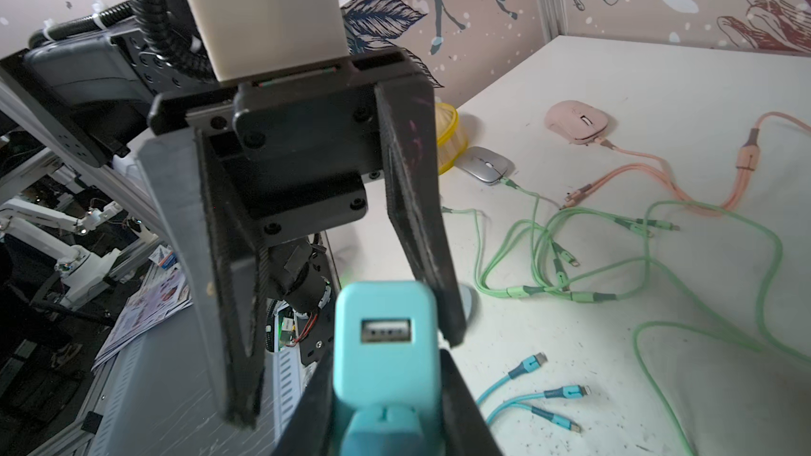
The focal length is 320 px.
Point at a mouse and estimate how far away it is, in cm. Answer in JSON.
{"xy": [580, 122], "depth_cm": 49.6}
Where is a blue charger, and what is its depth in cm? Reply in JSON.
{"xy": [386, 383], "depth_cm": 7.4}
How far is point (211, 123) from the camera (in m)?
0.119
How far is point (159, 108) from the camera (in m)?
0.115
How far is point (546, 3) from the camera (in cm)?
78.1
